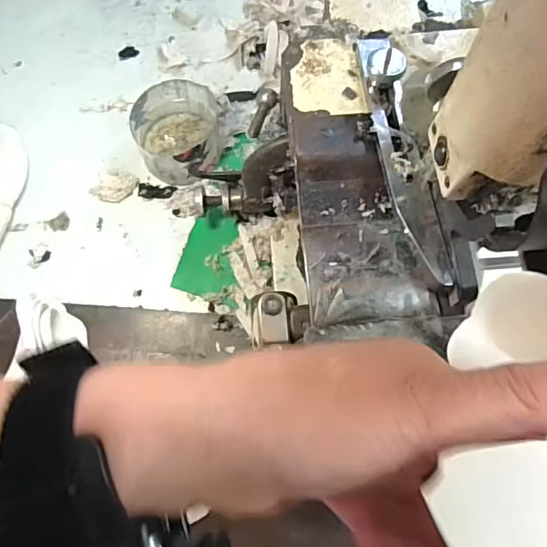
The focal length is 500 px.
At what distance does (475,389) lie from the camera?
0.481 feet

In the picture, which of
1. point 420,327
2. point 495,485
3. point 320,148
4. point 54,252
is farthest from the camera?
point 54,252

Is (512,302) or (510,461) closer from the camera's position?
(510,461)

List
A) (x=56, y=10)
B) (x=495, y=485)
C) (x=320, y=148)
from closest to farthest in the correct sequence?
1. (x=495, y=485)
2. (x=320, y=148)
3. (x=56, y=10)

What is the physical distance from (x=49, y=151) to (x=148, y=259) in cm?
13.5

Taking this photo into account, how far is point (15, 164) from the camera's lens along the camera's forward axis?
1.352 ft

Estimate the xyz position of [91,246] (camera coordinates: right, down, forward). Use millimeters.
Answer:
(-147, -22, 399)

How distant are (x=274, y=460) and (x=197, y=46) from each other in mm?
416

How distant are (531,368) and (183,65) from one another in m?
0.399

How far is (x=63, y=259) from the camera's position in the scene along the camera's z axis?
0.394 m

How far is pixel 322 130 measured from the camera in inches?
10.63

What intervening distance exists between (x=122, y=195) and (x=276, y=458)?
0.317 metres

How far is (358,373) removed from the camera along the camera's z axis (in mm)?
147

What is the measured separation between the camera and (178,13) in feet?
1.531

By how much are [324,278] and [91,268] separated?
0.225 metres

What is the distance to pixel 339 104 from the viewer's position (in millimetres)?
275

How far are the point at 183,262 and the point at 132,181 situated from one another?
0.278 feet

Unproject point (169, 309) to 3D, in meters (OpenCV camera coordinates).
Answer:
(-0.079, 0.026, 0.383)

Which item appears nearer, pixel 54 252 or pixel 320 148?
pixel 320 148

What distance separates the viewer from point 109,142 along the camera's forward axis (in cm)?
42.5

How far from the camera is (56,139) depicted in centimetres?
42.2

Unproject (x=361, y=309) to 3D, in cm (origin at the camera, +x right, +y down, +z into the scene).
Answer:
(4.0, 1.6, 23.8)

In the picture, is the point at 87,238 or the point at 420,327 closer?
the point at 420,327
